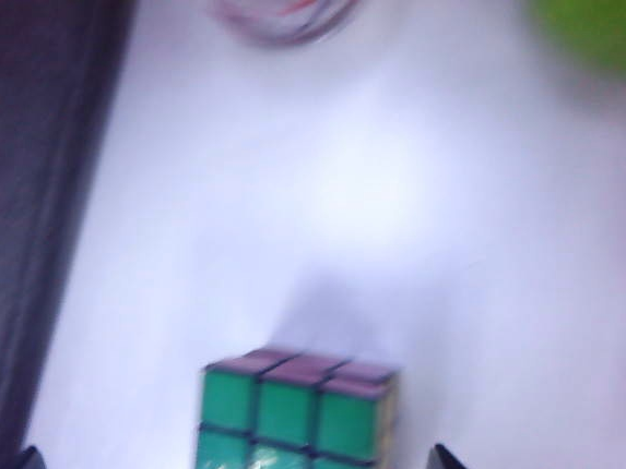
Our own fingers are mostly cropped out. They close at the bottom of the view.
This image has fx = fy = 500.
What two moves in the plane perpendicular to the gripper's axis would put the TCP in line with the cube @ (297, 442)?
right: 1.3 cm, down: 4.6 cm
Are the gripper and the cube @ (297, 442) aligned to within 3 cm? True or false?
false
